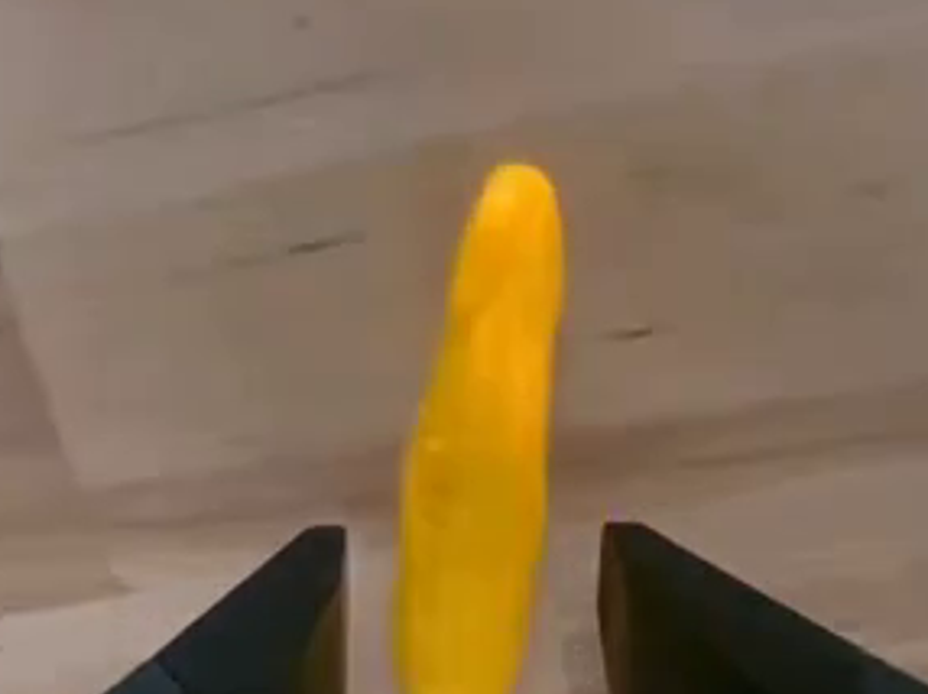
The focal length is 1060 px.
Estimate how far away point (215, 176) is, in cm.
10.9
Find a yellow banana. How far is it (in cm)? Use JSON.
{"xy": [478, 445], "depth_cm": 10.5}
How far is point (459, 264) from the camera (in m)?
0.10
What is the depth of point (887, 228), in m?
0.11
